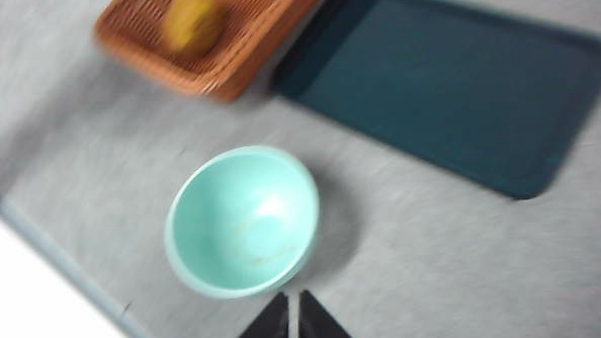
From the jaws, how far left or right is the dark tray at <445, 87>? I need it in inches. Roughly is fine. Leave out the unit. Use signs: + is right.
+5
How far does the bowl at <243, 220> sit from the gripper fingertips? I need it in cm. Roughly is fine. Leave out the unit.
28
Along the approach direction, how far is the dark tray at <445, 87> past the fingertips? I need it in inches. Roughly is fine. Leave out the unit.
12
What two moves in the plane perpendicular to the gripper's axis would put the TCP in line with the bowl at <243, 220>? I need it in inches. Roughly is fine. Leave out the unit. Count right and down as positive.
(-2, +4)
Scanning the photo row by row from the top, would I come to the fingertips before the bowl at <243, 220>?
no
